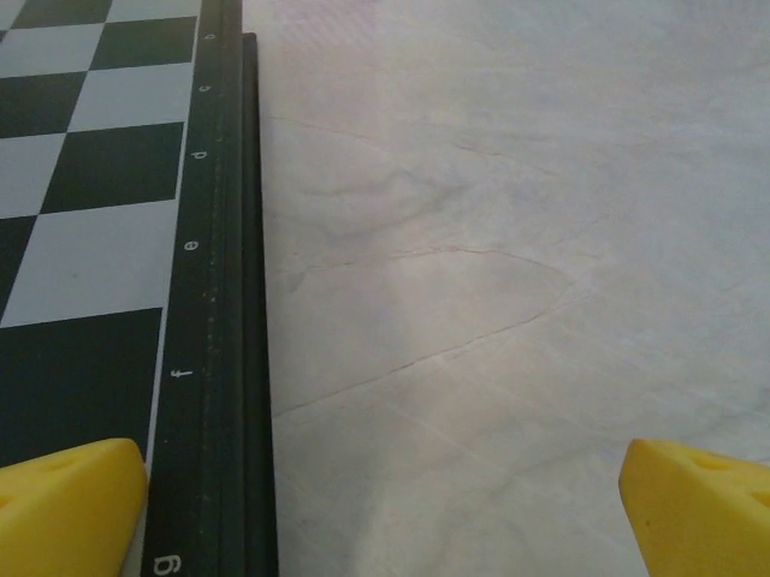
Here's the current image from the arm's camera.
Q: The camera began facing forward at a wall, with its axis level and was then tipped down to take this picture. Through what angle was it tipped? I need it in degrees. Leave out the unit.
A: 54
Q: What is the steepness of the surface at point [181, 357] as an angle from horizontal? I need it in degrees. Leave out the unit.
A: 4
